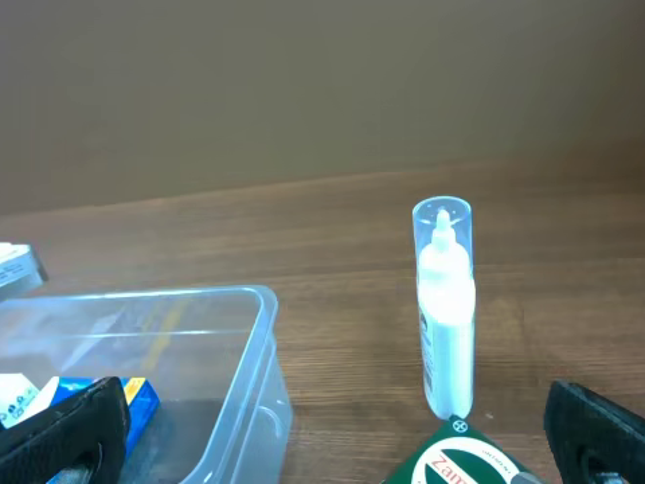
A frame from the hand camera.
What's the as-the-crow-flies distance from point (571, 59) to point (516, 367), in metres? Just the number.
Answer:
0.396
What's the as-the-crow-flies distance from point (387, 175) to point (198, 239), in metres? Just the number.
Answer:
0.259
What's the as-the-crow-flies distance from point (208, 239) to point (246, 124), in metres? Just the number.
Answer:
0.169
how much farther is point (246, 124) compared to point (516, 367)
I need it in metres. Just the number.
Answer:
0.300
